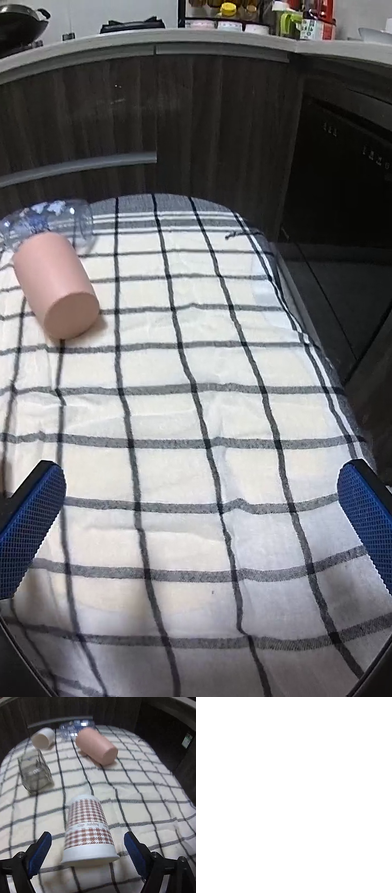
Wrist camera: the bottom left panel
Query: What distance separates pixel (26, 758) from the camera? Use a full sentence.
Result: Looking through the camera, pixel (26, 758) is about 19.3 cm away.
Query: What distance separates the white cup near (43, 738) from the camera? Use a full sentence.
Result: Looking through the camera, the white cup near (43, 738) is about 27.2 cm away.
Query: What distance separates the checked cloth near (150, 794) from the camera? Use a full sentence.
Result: Looking through the camera, the checked cloth near (150, 794) is about 23.7 cm away.
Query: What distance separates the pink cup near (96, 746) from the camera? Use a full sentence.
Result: Looking through the camera, the pink cup near (96, 746) is about 24.6 cm away.
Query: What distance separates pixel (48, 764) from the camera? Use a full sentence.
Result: Looking through the camera, pixel (48, 764) is about 27.0 cm away.
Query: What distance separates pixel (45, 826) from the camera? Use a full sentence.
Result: Looking through the camera, pixel (45, 826) is about 17.0 cm away.
